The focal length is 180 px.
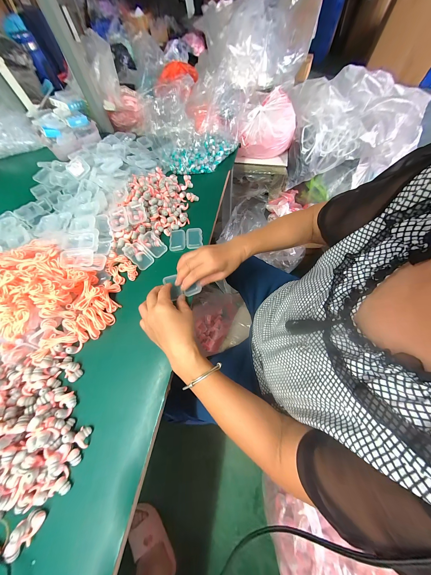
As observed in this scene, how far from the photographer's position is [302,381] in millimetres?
252

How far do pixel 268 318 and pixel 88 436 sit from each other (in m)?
0.358

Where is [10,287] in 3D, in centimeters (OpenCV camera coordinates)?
(-33.6, 0.0, 30.2)

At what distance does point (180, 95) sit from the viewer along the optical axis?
48.8cm

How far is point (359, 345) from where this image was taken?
0.608 ft

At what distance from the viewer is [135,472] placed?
24.8 cm

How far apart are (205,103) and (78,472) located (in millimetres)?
943

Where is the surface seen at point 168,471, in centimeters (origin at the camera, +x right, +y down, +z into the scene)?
(-19.1, 74.1, 73.9)

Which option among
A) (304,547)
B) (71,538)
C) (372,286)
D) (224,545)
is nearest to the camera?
(372,286)

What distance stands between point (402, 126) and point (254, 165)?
0.581 meters

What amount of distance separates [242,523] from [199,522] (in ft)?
0.549

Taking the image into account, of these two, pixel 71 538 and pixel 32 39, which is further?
pixel 32 39

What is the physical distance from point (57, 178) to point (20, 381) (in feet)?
1.673

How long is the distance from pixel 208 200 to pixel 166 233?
0.851ft

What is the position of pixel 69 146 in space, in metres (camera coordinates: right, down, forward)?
(-0.442, -0.426, 0.557)

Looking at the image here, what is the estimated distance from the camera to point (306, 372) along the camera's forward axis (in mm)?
251

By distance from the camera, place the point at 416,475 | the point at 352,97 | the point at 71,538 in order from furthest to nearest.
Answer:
the point at 352,97
the point at 71,538
the point at 416,475

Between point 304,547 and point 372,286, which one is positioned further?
point 304,547

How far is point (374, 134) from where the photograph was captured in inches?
23.83

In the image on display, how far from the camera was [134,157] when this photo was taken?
1.783 feet

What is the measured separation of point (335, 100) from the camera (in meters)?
0.613

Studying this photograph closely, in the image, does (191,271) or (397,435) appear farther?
(191,271)

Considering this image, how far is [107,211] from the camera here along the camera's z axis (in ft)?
1.391
